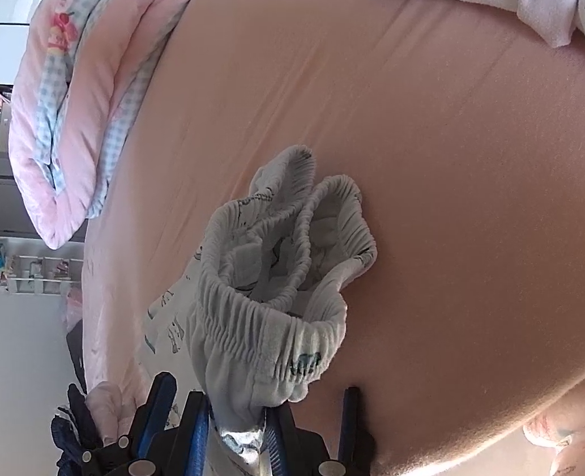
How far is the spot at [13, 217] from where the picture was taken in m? ~2.474 m
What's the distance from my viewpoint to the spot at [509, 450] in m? ~0.381 m
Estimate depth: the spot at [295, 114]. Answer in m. ~0.219 m
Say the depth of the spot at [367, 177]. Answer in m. ~0.162 m
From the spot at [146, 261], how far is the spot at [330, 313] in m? ~0.421 m
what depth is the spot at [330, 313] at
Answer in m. ~0.111 m
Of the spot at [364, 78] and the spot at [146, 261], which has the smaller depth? The spot at [364, 78]
